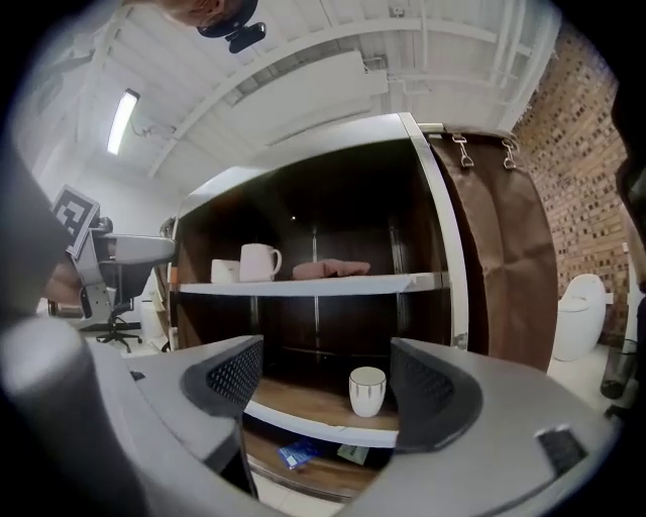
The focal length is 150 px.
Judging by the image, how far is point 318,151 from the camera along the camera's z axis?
250mm

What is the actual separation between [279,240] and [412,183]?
2.172 feet

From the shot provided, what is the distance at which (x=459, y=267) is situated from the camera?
165 mm

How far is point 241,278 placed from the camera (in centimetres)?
33.6

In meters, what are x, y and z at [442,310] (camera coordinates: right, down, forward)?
(0.180, 0.077, 0.195)

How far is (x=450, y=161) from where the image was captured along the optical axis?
0.645 feet

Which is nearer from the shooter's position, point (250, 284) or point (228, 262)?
point (250, 284)

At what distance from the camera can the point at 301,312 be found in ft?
2.273

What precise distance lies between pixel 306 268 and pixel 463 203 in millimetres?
288

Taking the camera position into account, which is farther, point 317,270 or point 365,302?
point 365,302

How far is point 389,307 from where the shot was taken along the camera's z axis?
57.9 cm

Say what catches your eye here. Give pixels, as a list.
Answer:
- strip light (122, 120)

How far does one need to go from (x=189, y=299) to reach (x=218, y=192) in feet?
1.343

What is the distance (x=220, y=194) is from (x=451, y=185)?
20.03 inches

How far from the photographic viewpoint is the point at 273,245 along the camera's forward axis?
2.618ft

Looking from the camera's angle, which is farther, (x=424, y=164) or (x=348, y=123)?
(x=348, y=123)

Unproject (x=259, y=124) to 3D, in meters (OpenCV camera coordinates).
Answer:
(-0.793, -1.643, 1.392)

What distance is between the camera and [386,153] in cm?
24.4
